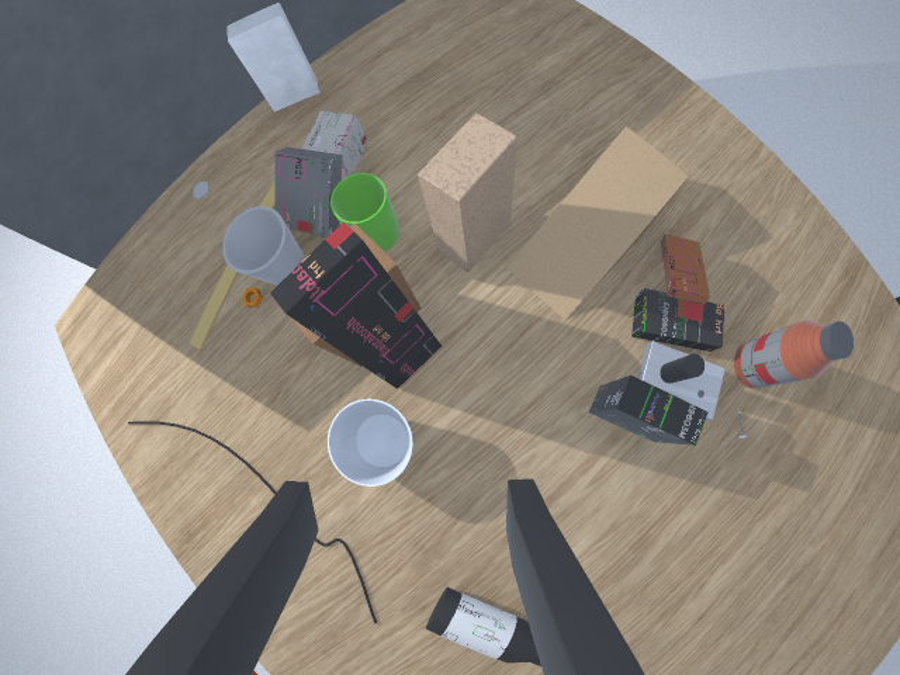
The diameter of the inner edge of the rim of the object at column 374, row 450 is 2.8 inches.
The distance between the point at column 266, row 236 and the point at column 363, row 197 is 4.4 inches.
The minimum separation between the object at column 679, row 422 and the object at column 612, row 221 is 2.9 inches.
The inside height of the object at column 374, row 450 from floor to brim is 1.9 inches.
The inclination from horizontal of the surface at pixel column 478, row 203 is 90°.
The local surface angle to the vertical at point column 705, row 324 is 90°.
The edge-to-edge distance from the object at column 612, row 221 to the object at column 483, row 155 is 1.0 inches.
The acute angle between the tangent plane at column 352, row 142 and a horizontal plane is 89°.
